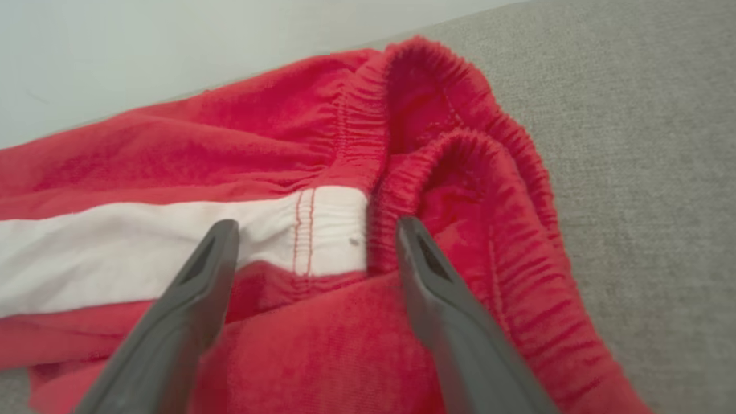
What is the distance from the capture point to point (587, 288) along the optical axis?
0.100 metres

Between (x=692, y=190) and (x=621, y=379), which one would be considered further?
(x=692, y=190)

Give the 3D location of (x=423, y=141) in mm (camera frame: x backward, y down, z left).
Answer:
(-129, -21, -17)

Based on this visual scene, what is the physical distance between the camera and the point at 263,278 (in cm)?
10.6

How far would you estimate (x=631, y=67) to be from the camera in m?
0.156

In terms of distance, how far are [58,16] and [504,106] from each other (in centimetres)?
59.2

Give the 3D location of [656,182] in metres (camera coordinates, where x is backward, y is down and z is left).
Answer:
(-0.115, -0.007, -0.080)

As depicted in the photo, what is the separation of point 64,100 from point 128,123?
58.2 centimetres

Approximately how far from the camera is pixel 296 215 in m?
0.107

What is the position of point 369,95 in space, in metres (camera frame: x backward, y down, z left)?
(-0.124, -0.035, 0.000)

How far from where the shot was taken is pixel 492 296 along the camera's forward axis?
100mm

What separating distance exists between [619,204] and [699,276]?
2.6 centimetres

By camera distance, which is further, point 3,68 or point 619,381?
point 3,68

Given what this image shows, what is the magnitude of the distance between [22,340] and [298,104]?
0.133 meters

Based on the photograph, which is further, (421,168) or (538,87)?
(538,87)

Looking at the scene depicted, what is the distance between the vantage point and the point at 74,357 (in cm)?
12.5

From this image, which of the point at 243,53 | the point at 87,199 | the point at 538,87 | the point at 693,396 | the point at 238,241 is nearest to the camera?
the point at 693,396

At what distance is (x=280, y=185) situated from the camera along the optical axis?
0.408 feet

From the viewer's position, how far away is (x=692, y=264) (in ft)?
0.318

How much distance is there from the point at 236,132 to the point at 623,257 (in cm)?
12.2

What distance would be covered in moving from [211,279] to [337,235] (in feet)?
0.112

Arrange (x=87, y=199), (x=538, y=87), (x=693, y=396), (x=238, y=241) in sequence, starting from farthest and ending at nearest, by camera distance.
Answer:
(x=538, y=87)
(x=87, y=199)
(x=238, y=241)
(x=693, y=396)

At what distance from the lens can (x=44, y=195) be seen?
133 millimetres
